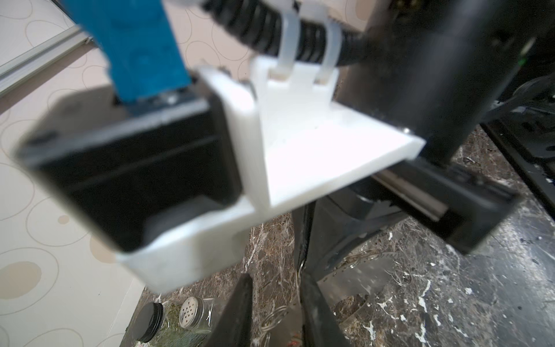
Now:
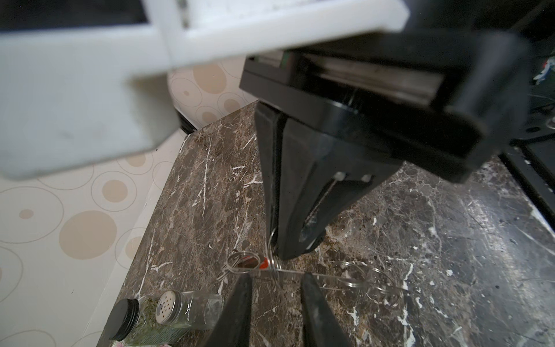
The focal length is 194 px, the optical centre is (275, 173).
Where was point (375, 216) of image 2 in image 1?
[390, 231]
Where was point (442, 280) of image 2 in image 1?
[461, 298]
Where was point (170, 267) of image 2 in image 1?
hidden
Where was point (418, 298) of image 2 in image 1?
[436, 316]
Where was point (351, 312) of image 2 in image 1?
[368, 327]
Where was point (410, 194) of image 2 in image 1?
hidden
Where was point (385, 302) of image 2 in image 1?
[402, 318]
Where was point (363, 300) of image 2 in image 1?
[380, 315]
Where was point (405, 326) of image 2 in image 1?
[423, 343]
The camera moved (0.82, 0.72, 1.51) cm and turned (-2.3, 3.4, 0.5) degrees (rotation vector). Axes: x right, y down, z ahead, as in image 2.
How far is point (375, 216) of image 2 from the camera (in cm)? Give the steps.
Match in image 1: (390, 231)
Lens distortion: small
Corrected for the turn = (390, 231) rotated by (2.3, -3.4, -0.5) degrees = (374, 220)
Disparity in y = 220 − 216 = 4 px, too small to triangulate
Depth ≈ 25.6 cm
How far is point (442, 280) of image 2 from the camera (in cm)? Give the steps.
Match in image 1: (461, 298)
Lens distortion: small, but non-square pixels can throw off triangulation
Depth ≈ 19.5 cm
